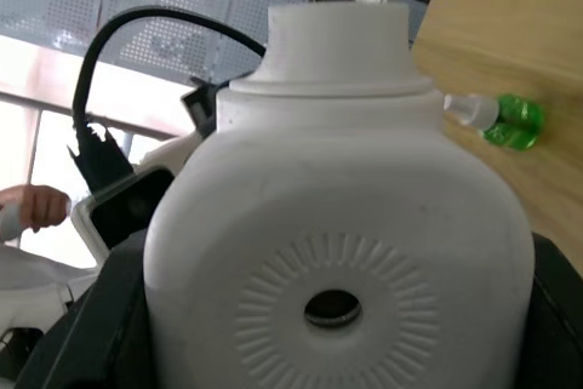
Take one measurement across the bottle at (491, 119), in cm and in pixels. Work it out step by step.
Actual size ≈ 3.8 cm
Opposite edges: (487, 139), (497, 97)
Size in pixels = √((497 − 487)² + (139 − 97)²) = 43 px
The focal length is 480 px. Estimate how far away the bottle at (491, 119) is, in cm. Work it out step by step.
Distance = focal length × actual size / size in pixels = 480 × 3.8 / 43 = 42.4 cm
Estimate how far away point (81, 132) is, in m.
0.221
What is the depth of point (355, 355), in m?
0.071
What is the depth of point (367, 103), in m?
0.066
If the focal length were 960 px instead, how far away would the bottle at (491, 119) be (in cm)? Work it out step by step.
Distance = focal length × actual size / size in pixels = 960 × 3.8 / 43 = 84.8 cm
